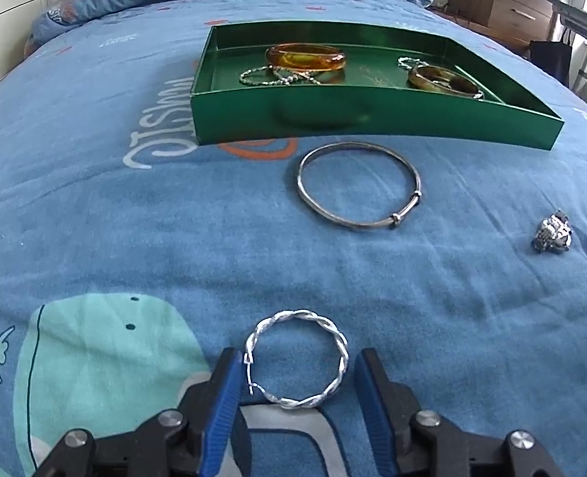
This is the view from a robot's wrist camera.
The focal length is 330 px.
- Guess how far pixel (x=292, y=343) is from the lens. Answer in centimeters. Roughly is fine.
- 12 centimeters
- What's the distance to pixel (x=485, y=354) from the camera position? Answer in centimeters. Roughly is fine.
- 11 centimeters
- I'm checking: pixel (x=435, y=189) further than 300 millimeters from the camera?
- no
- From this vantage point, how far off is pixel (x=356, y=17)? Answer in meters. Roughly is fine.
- 0.53 meters
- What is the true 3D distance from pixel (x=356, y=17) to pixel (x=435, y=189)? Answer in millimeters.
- 544 millimeters
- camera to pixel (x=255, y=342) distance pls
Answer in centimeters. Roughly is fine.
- 12 centimeters
